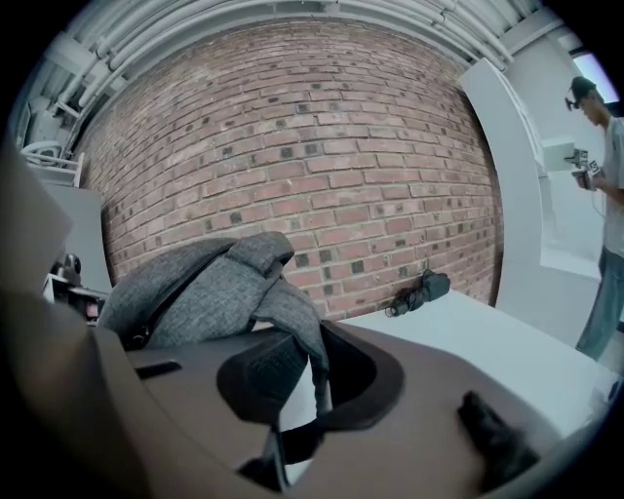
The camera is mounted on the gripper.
The distance between the lens and the point at [355, 344] is 6.9 cm.
The distance from the point at [353, 205] to the point at [310, 148] is 23.4 cm.
The distance from the camera to the point at [258, 317] is 8.0 cm.
Along the camera's viewing axis, the point at [300, 210] is 44.7 cm out.
Between the point at [375, 269] and the point at [310, 148], the one that lies farther from the camera is the point at [375, 269].
